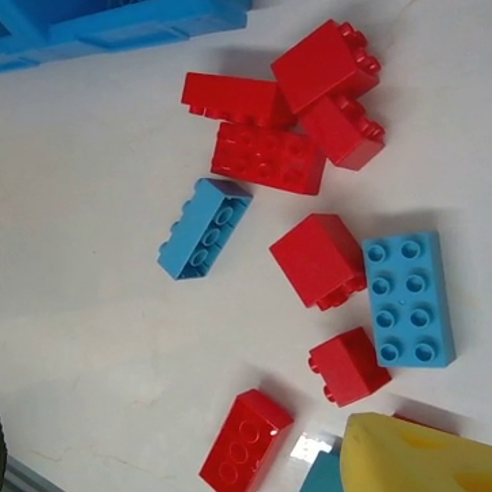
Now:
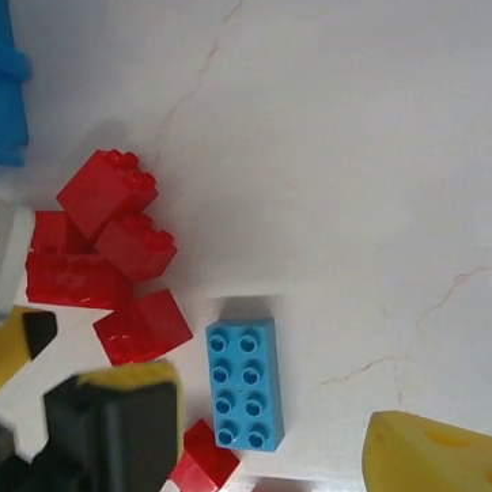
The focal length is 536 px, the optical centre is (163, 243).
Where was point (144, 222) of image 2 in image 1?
[358, 108]
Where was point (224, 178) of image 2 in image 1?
[465, 75]
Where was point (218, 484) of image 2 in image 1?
[369, 389]
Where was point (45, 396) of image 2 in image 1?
moved
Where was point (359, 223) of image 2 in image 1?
out of view
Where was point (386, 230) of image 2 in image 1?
out of view
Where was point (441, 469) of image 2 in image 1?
on the gripper
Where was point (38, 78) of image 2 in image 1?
out of view
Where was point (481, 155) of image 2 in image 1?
out of view
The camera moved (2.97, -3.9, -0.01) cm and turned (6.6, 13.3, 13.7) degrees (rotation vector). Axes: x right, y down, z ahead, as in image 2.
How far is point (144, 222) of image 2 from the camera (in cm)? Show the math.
In image 1: (358, 108)
Lens distortion: small
Corrected for the turn = (358, 108) rotated by (-6.6, -13.3, -13.7) degrees = (197, 152)
Disparity in y = 152 - 222 = -70 px
Pixels from centre = 152 - 243 = -91 px
Depth = (focal length * move down - pixels from centre * move ahead) / disparity = (536 * (-3.9) - (-91) * (-0.01)) / (-70) = (-2090.4 - 0.91) / (-70) = -2091.31 / (-70) = 29.9 cm
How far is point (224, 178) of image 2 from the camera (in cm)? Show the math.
In image 1: (465, 75)
Lens distortion: small
Corrected for the turn = (465, 75) rotated by (-6.6, -13.3, -13.7) degrees = (277, 107)
Disparity in y = 107 - 178 = -71 px
Pixels from centre = 107 - 243 = -136 px
Depth = (focal length * move down - pixels from centre * move ahead) / disparity = (536 * (-3.9) - (-136) * (-0.01)) / (-71) = (-2090.4 - 1.36) / (-71) = -2091.76 / (-71) = 29.5 cm
